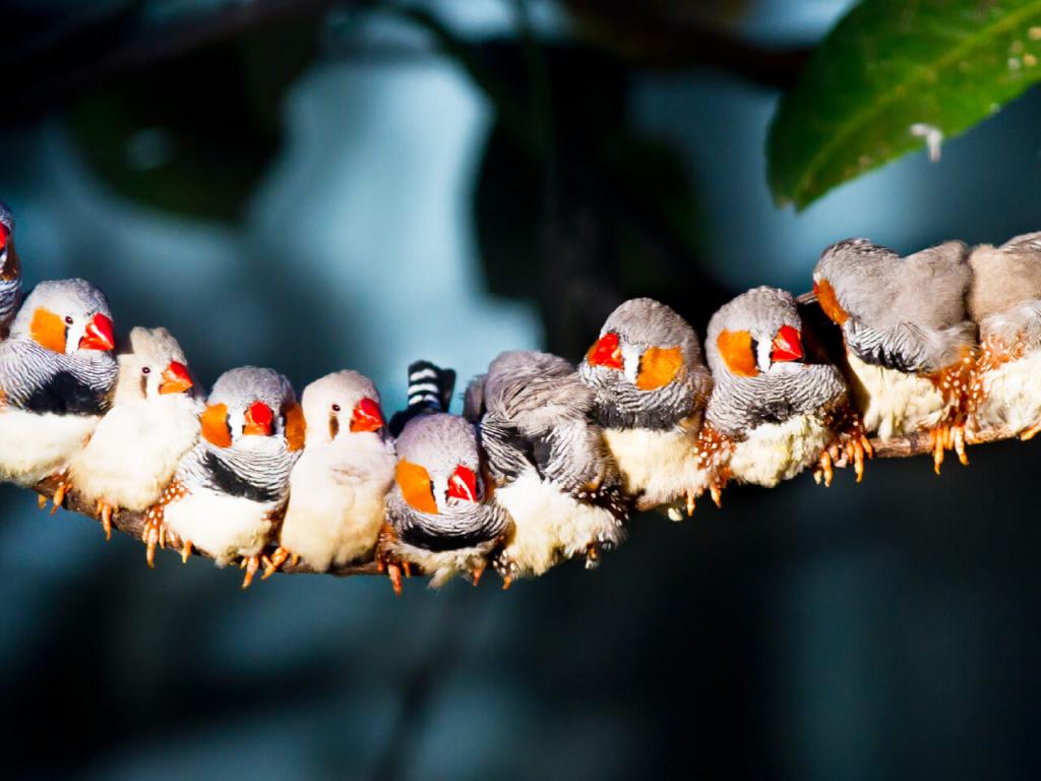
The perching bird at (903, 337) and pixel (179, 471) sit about 22 cm from each other.
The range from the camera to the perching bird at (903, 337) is 41 cm.
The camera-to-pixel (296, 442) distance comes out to 41 cm.
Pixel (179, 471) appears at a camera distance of 42 cm.
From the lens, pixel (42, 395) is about 41 cm away.
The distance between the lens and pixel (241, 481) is 41 cm.
